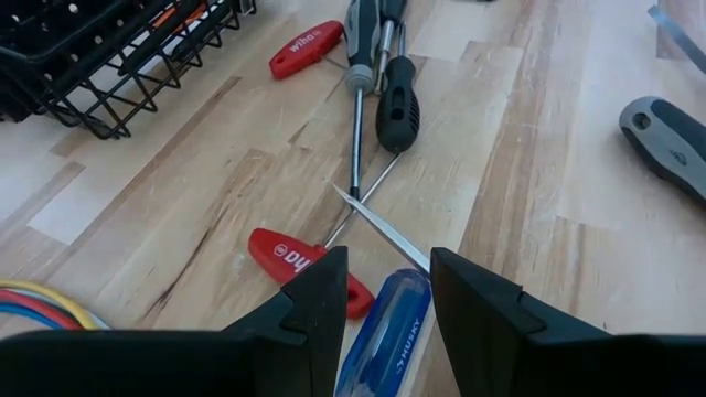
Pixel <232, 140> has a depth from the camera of 0.26 meters.
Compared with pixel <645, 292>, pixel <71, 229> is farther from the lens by 0.06 meters.
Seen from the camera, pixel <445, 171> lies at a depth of 0.22 meters.
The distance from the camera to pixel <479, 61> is 0.28 meters.
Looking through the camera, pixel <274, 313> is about 0.07 meters away.
